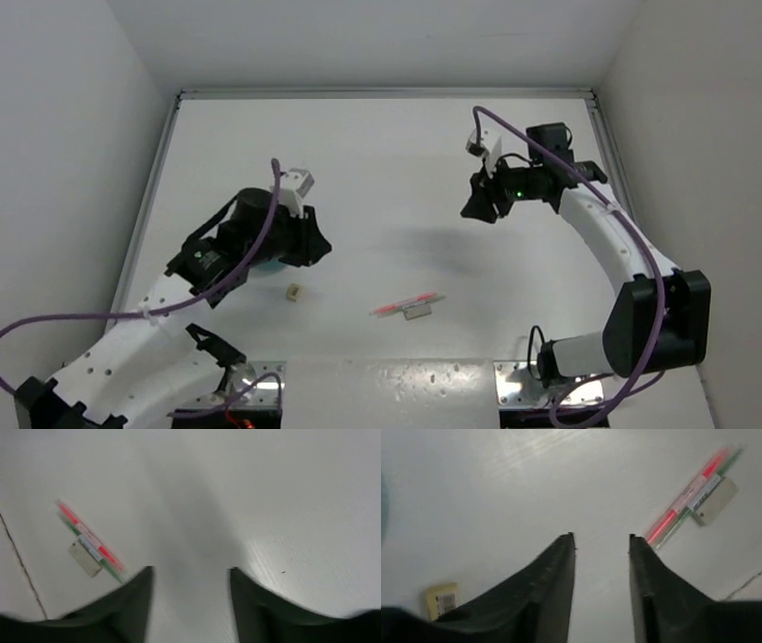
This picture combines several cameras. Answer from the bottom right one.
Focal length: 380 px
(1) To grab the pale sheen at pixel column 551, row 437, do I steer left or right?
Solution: left
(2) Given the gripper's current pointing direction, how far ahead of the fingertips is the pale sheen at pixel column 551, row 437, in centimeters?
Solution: 17.0 cm
